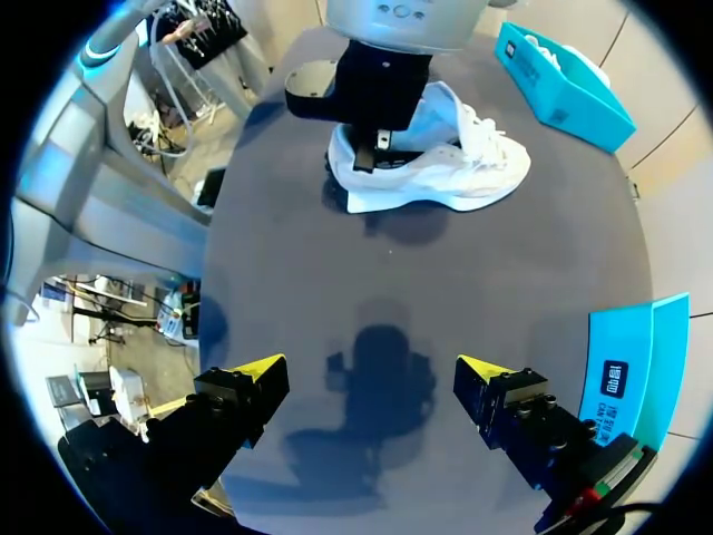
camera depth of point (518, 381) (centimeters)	7
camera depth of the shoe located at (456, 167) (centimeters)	24
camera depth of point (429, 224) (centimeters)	31
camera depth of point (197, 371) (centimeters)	104
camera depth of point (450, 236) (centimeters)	30
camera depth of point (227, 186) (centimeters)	34
